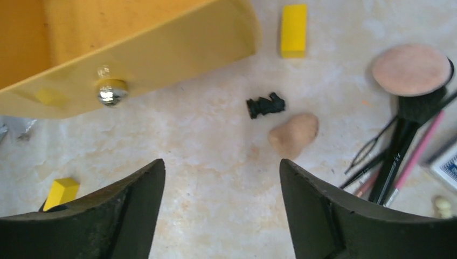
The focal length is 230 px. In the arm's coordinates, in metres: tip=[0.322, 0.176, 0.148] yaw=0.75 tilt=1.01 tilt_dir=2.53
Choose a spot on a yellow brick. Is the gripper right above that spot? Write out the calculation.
Yellow brick: pixel (294, 12)
Where the gripper would land: (260, 159)
Gap right in the image ≈ 0.045 m
Gap up in the image ≈ 0.156 m
Image right, in the arm's axes = (cos(yaw), sin(yaw)) = (cos(0.75), sin(0.75)) = (0.732, 0.682)
Image up, in the arm's axes = (-sin(yaw), cos(yaw)) = (-0.682, 0.732)
Move = gap right · image right + gap up · image up = 0.045 · (0.732, 0.682) + 0.156 · (-0.682, 0.732) = (-0.073, 0.145) m
Goal = tip + move = (0.322, 0.176) + (-0.073, 0.145) = (0.249, 0.321) m
Length of the move = √((-0.073)² + 0.145²) = 0.162 m
Lined up (within 0.02 m)? 0.162 ≥ 0.02, so no
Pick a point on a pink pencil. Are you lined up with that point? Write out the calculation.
Pink pencil: pixel (421, 148)
Where the gripper would land: (260, 159)
Gap right in the image ≈ 0.160 m
Gap up in the image ≈ 0.012 m
Image right, in the arm's axes = (cos(yaw), sin(yaw)) = (cos(0.75), sin(0.75)) = (0.732, 0.682)
Image up, in the arm's axes = (-sin(yaw), cos(yaw)) = (-0.682, 0.732)
Move = gap right · image right + gap up · image up = 0.160 · (0.732, 0.682) + 0.012 · (-0.682, 0.732) = (0.109, 0.118) m
Goal = tip + move = (0.322, 0.176) + (0.109, 0.118) = (0.431, 0.294) m
Length of the move = √(0.109² + 0.118²) = 0.161 m
Lined up (within 0.02 m)? 0.161 ≥ 0.02, so no
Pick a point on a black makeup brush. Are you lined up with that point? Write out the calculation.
Black makeup brush: pixel (416, 107)
Where the gripper would land: (260, 159)
Gap right in the image ≈ 0.151 m
Gap up in the image ≈ 0.049 m
Image right, in the arm's axes = (cos(yaw), sin(yaw)) = (cos(0.75), sin(0.75)) = (0.732, 0.682)
Image up, in the arm's axes = (-sin(yaw), cos(yaw)) = (-0.682, 0.732)
Move = gap right · image right + gap up · image up = 0.151 · (0.732, 0.682) + 0.049 · (-0.682, 0.732) = (0.077, 0.139) m
Goal = tip + move = (0.322, 0.176) + (0.077, 0.139) = (0.399, 0.315) m
Length of the move = √(0.077² + 0.139²) = 0.159 m
Lined up (within 0.02 m)? 0.159 ≥ 0.02, so no
